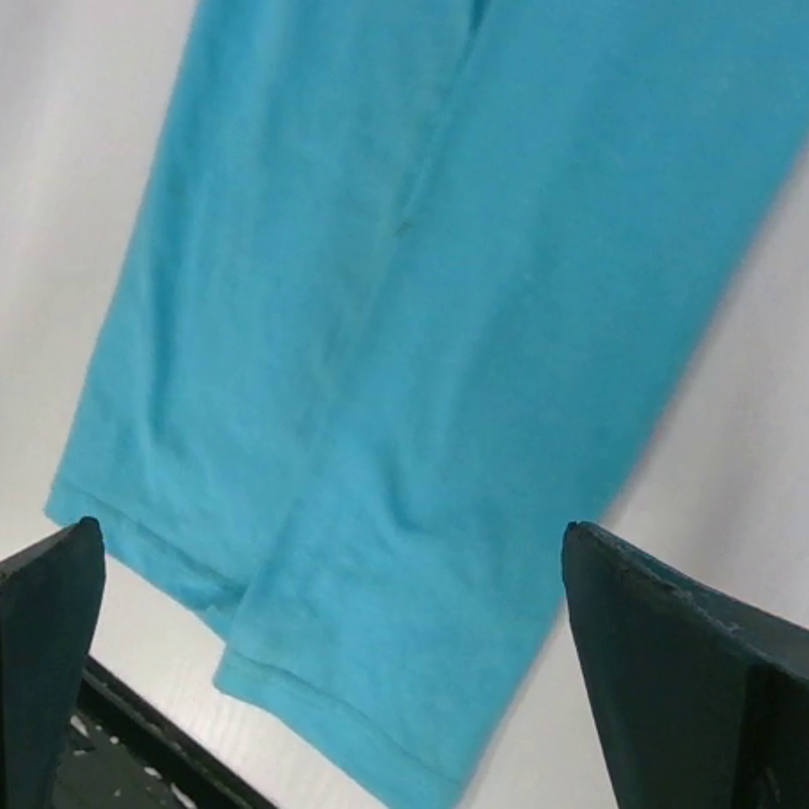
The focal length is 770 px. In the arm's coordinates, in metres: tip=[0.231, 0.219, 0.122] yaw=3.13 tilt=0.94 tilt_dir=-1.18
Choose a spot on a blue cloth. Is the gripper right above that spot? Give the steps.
Blue cloth: pixel (469, 178)
Where the gripper would land: (497, 486)
Gap right in the image ≈ -0.008 m
Gap up in the image ≈ 0.097 m
Image right, in the arm's axes = (cos(yaw), sin(yaw)) = (cos(3.13), sin(3.13)) = (-1.000, 0.012)
Image up, in the arm's axes = (-sin(yaw), cos(yaw)) = (-0.012, -1.000)
Move = gap right · image right + gap up · image up = -0.008 · (-1.000, 0.012) + 0.097 · (-0.012, -1.000) = (0.007, -0.097) m
Target = tip + move = (0.231, 0.219) + (0.007, -0.097) = (0.238, 0.122) m
Length of the move = √(0.007² + (-0.097)²) = 0.097 m
Lined up (within 0.02 m)? 0.097 ≥ 0.02, so no
